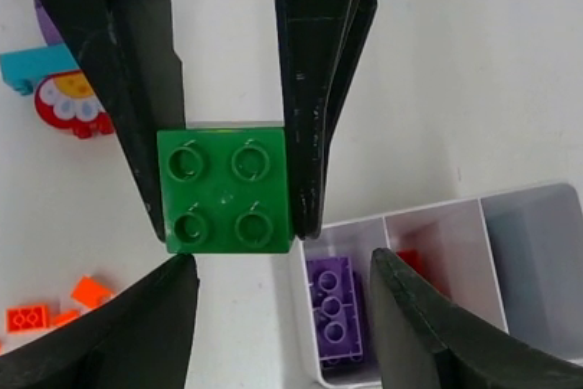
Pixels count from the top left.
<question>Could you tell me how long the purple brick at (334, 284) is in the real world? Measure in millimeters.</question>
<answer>Looks like 67mm.</answer>
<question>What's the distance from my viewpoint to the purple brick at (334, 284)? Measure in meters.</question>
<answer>The camera is 0.367m from the purple brick at (334, 284).</answer>
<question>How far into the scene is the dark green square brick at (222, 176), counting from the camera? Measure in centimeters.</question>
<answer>It's 14.0cm away.</answer>
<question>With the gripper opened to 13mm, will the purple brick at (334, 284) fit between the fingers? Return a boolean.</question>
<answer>False</answer>
